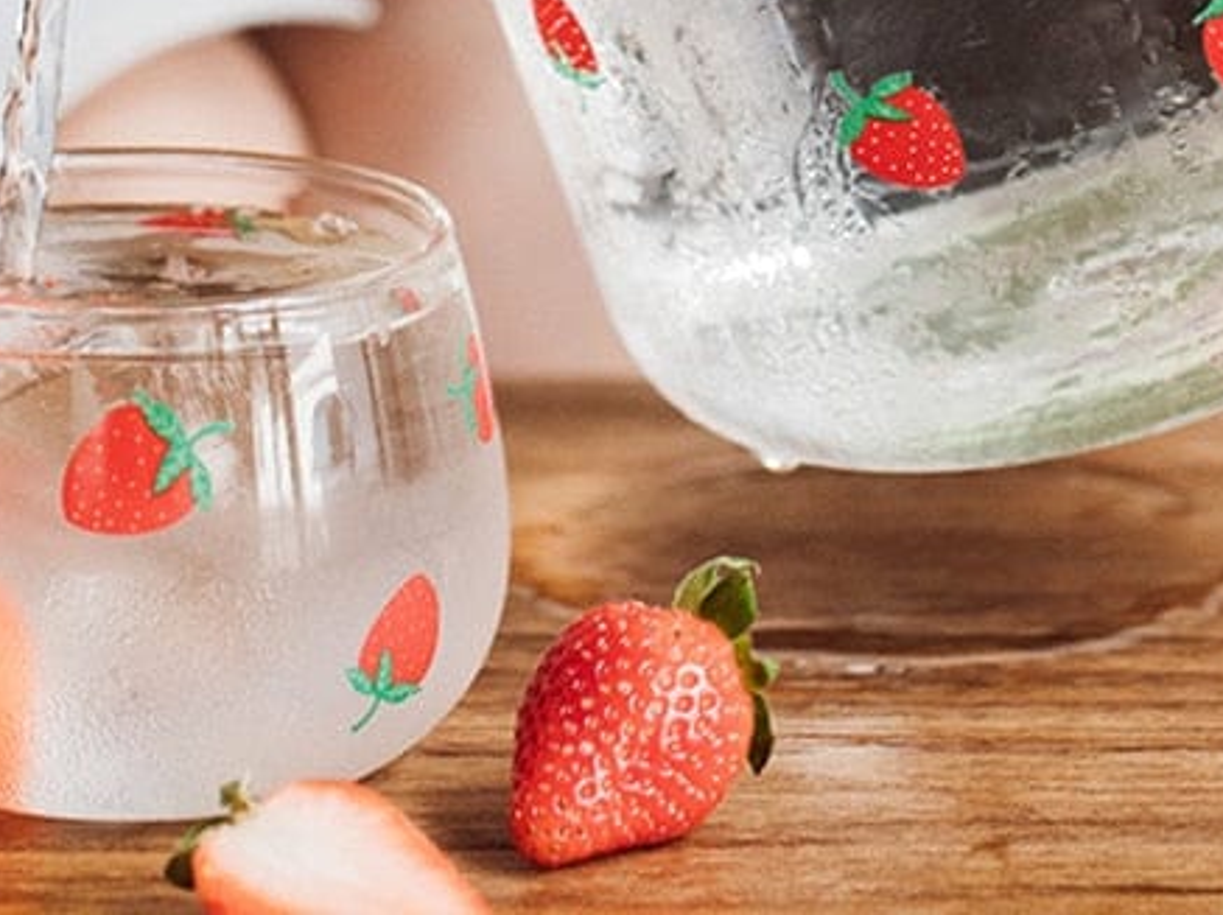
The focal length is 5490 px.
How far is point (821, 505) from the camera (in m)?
0.834
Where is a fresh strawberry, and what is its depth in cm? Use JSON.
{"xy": [639, 720], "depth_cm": 69.2}
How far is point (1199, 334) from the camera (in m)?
0.741
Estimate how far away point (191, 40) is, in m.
0.954
